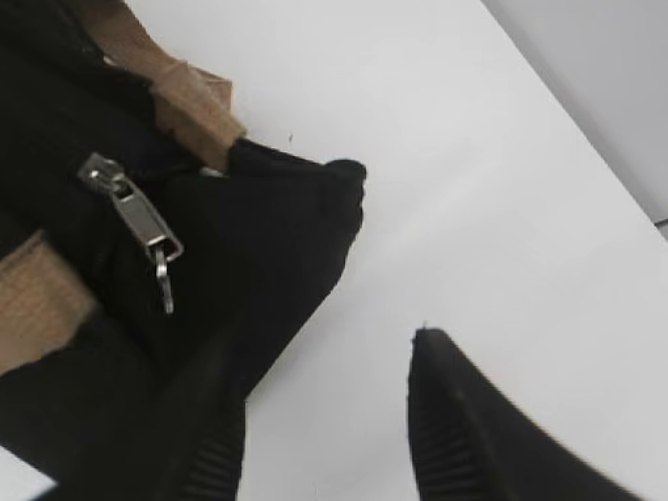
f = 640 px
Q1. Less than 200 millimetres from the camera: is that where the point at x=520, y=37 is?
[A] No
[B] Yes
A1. [A] No

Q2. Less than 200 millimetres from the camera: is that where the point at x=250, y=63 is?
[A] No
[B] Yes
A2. [A] No

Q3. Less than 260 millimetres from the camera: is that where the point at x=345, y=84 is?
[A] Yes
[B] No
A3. [B] No

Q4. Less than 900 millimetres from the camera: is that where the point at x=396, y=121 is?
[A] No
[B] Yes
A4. [B] Yes

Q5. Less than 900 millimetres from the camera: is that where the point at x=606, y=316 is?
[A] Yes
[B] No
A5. [A] Yes

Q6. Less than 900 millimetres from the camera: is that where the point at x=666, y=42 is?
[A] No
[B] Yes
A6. [B] Yes

